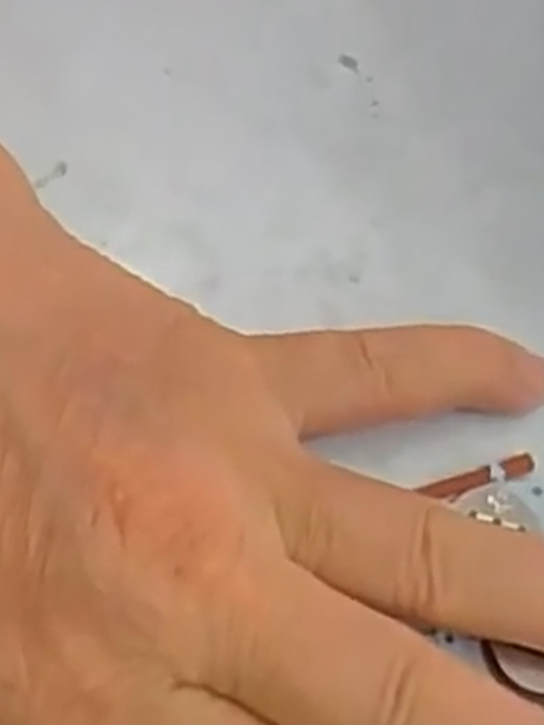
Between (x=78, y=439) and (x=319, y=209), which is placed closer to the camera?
(x=78, y=439)

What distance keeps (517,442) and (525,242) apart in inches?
2.00

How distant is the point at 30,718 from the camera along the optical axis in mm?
150

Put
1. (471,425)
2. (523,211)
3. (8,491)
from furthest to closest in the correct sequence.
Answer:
(523,211), (471,425), (8,491)

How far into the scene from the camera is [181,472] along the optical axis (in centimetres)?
16.3

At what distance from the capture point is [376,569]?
0.572ft

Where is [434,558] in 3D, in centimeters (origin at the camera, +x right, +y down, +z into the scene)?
(2.5, 3.0, 17.7)

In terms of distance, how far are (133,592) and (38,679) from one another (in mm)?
16

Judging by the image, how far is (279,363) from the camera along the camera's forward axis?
19.1 centimetres

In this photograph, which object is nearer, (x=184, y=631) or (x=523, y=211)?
(x=184, y=631)

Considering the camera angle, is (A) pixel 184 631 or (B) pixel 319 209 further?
(B) pixel 319 209

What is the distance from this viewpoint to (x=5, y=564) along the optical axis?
15.0cm

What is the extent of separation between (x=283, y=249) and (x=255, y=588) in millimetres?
81

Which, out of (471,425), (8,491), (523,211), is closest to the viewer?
(8,491)

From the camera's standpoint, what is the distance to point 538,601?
0.597 feet

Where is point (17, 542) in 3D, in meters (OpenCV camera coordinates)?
(-0.034, 0.024, 0.151)

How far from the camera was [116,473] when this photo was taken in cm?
15.9

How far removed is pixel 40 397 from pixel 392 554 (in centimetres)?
6.0

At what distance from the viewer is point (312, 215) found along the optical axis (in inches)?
8.99

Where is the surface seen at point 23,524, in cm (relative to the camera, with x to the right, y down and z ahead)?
(-3.4, 2.1, 15.1)

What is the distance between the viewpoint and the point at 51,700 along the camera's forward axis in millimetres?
150

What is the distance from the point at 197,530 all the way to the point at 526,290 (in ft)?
0.334

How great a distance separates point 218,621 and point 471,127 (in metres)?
0.131
